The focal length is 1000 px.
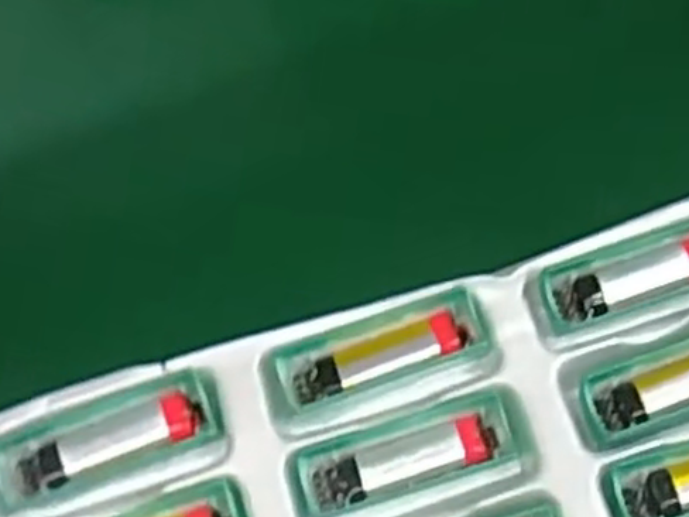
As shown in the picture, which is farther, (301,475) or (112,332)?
(112,332)

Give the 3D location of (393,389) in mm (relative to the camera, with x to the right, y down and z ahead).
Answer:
(19, 51, 391)

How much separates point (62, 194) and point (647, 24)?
0.321 m

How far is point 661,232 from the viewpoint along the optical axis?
395 mm

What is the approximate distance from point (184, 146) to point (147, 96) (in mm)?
33

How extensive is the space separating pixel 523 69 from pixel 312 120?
122 millimetres

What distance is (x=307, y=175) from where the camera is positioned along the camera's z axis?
1.914ft

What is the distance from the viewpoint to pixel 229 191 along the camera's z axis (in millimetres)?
579

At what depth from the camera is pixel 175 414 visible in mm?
398

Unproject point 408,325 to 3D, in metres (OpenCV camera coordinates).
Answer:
(0.026, 0.026, 0.398)

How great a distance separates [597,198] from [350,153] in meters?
0.143

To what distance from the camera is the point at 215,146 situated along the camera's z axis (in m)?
0.578

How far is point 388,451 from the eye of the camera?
14.98 inches

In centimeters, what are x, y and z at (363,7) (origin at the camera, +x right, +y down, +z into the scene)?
(1.3, -14.3, 58.8)

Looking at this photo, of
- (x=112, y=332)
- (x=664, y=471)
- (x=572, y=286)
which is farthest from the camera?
(x=112, y=332)

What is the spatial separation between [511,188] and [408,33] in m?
0.107

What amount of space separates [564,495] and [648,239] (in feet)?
0.361

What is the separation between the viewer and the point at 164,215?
1.869 feet

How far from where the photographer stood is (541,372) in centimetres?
38.1

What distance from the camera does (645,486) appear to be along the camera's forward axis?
0.361 meters

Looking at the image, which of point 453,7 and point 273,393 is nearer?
point 273,393

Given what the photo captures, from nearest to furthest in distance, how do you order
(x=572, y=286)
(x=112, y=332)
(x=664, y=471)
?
(x=664, y=471), (x=572, y=286), (x=112, y=332)

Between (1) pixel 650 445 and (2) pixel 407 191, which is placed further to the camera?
(2) pixel 407 191
